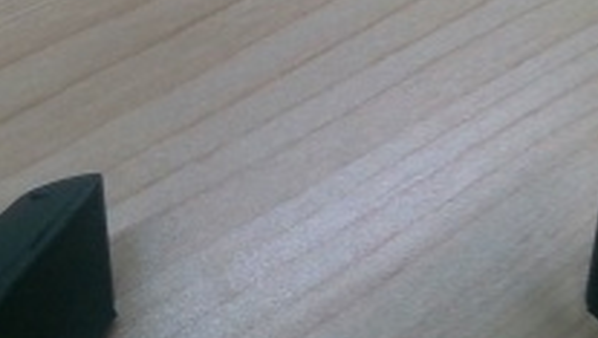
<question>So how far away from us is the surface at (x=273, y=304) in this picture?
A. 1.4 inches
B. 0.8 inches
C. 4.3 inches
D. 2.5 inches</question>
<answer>C</answer>
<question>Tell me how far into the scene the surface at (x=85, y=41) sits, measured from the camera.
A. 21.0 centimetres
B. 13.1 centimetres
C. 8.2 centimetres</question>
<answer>B</answer>
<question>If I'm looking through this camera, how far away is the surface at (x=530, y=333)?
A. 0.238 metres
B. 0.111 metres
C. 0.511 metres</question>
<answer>B</answer>
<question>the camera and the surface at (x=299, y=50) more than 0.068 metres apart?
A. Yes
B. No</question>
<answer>A</answer>
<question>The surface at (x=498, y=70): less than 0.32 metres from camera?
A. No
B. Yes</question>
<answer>B</answer>
